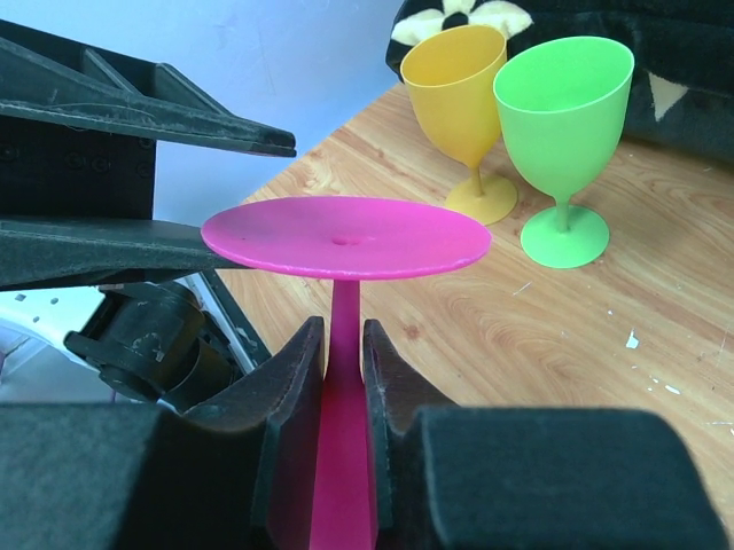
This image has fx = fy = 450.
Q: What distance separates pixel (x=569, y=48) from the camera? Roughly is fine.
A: 31 cm
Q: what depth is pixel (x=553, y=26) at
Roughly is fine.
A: 38 cm
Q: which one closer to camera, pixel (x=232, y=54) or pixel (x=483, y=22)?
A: Pixel (x=483, y=22)
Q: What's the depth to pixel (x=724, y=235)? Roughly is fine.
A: 36 cm
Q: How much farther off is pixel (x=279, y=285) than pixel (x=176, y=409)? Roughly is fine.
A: 11 cm
